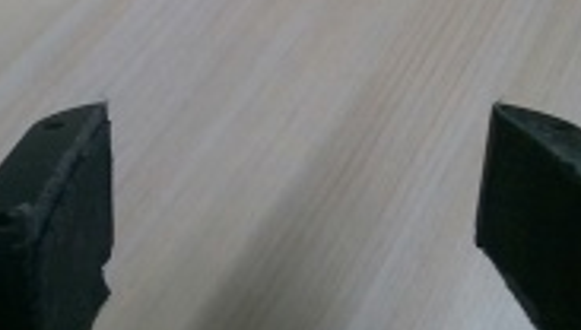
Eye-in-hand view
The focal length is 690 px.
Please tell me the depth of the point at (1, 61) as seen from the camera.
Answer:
approx. 5.7 in
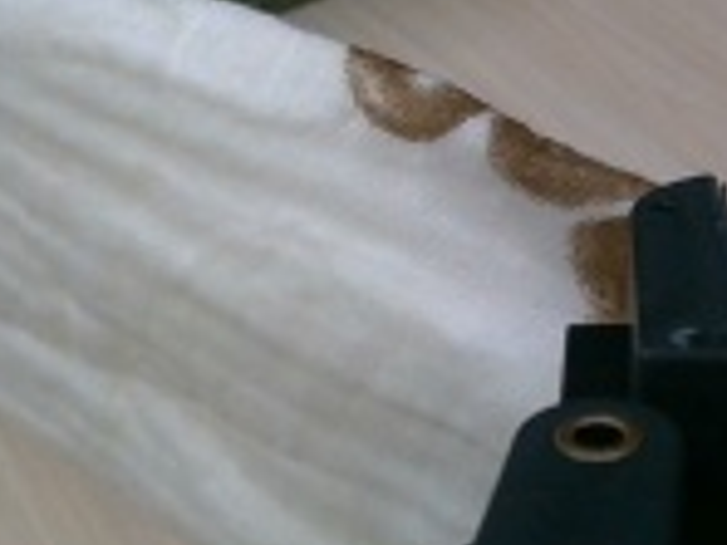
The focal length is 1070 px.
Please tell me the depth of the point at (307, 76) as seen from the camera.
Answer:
approx. 5.0 in
